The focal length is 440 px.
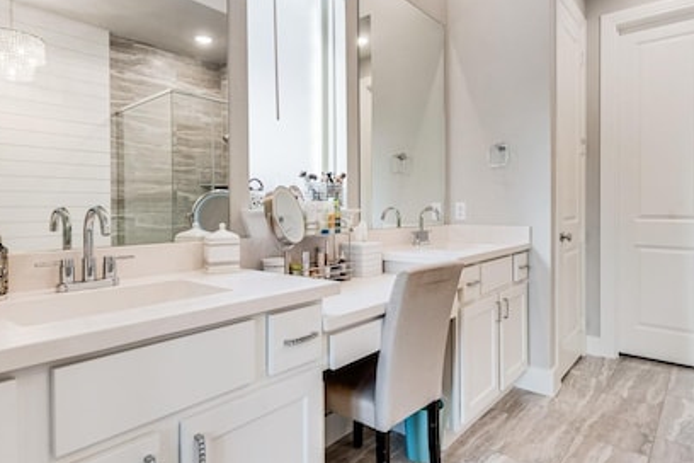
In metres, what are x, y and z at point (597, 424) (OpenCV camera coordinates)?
(1.23, 0.94, 2.17)

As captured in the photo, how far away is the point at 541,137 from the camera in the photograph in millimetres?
2401

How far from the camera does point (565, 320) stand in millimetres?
2738

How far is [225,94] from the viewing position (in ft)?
5.22

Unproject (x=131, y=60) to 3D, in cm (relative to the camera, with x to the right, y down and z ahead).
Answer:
(-66, -53, 138)

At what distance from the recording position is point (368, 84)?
223 centimetres

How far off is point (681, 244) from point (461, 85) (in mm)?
1755

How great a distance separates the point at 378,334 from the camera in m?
1.44

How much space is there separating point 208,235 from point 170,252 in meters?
0.13

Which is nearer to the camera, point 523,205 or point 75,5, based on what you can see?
point 75,5

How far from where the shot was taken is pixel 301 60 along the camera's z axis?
73.9 inches

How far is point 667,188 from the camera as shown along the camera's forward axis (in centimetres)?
281

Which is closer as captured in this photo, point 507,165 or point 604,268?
point 507,165

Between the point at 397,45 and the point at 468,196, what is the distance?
3.32 ft

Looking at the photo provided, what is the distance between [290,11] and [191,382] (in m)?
1.51

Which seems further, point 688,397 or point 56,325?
point 688,397

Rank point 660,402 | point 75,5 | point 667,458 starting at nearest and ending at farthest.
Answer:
point 75,5, point 667,458, point 660,402

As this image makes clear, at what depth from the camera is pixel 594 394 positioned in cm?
252

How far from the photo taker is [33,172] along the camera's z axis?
3.96ft

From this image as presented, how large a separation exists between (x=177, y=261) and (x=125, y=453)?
709 mm

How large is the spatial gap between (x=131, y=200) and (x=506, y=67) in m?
2.14

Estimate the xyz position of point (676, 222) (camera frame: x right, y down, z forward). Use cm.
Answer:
(215, -7, 279)

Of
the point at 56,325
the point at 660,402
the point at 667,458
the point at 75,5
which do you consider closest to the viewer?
the point at 56,325
